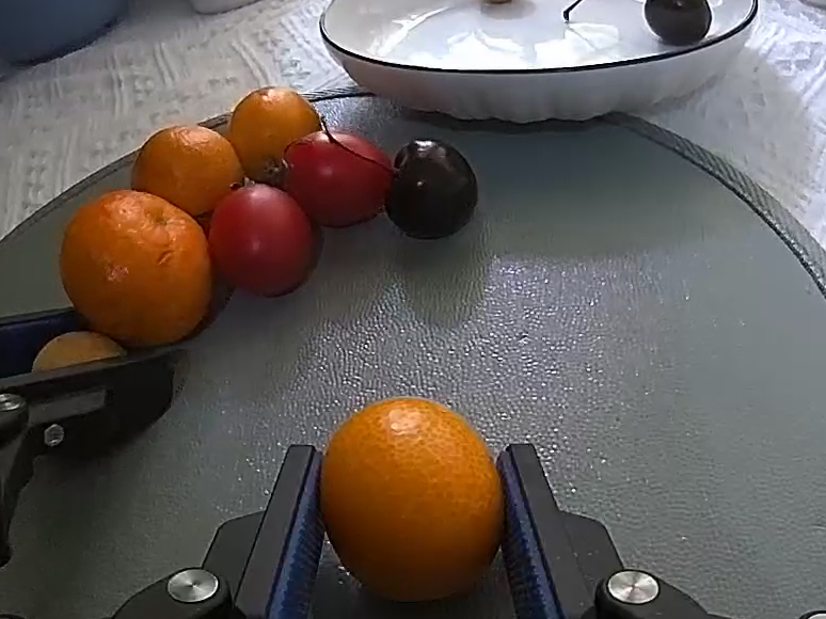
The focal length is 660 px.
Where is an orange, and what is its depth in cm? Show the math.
Pixel: (412, 500)
Opposite edges: (321, 500), (503, 500)
Size in pixels = 503 - 321 = 182 px
Actual size ≈ 3.0 cm
Distance from the camera = focal length × actual size / size in pixels = 660 × 3.0 / 182 = 10.9 cm
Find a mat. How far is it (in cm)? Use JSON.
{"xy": [631, 339], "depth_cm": 14.9}
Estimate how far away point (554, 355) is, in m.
0.151
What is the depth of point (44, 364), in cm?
14.9
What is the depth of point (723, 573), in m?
0.106
